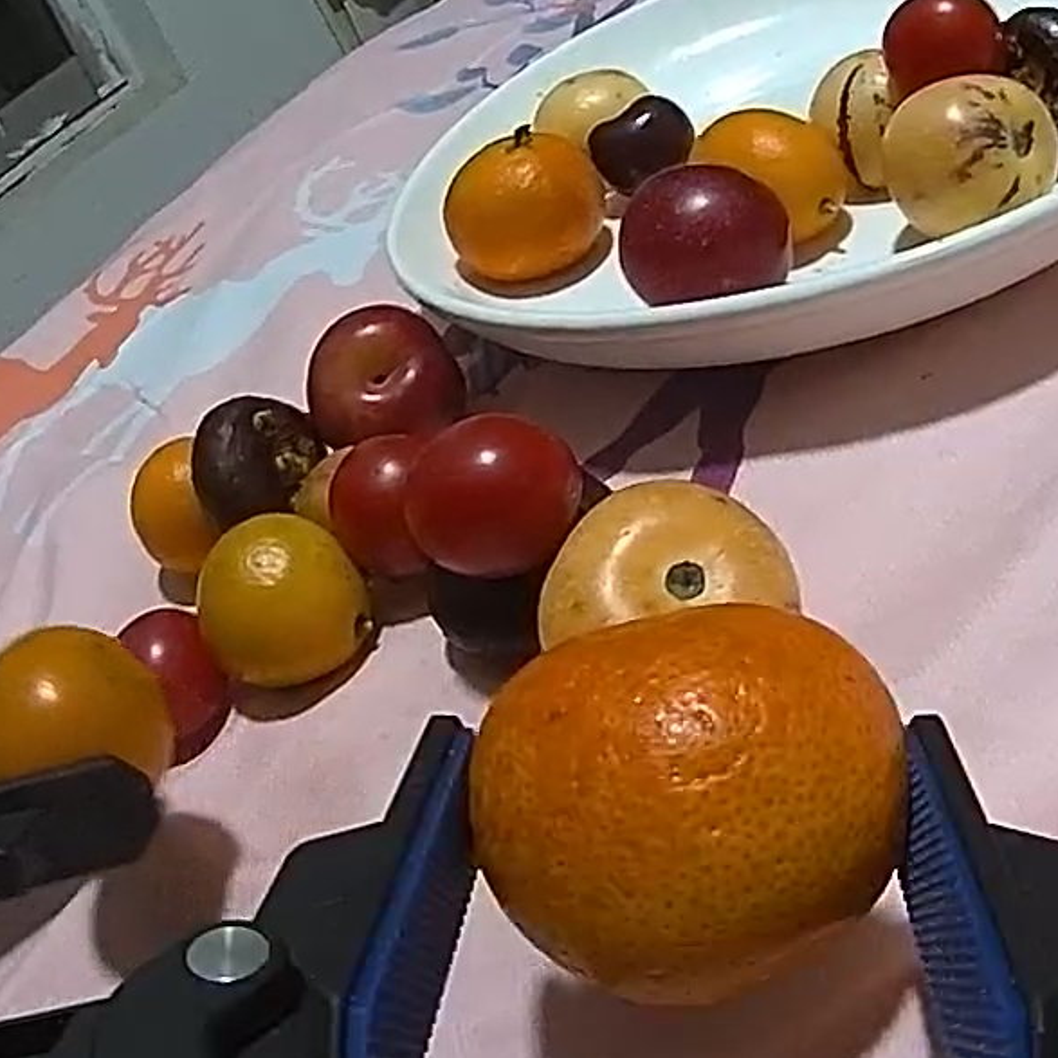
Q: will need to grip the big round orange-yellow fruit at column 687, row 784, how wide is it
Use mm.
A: 45 millimetres
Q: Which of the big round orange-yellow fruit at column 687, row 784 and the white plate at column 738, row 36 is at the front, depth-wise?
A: The big round orange-yellow fruit
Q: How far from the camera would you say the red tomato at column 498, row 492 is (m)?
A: 0.188 metres
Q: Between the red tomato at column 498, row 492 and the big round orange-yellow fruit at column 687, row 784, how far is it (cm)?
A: 9.9 centimetres
